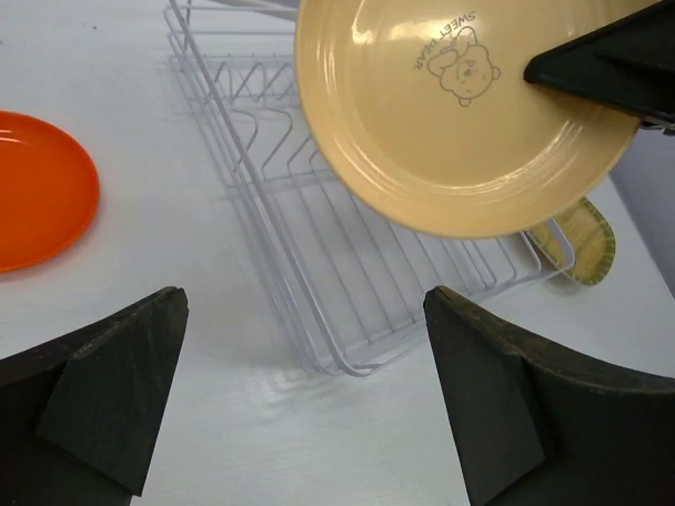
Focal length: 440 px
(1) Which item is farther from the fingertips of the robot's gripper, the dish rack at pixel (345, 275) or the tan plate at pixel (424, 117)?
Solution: The dish rack.
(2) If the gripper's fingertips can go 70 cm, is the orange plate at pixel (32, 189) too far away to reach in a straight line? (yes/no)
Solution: No.
